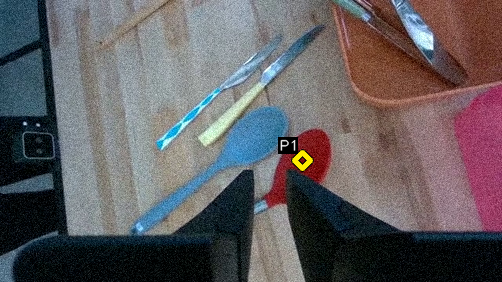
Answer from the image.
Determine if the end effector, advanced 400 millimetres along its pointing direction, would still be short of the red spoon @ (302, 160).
Nope.

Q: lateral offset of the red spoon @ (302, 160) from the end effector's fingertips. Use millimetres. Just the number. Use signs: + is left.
-47

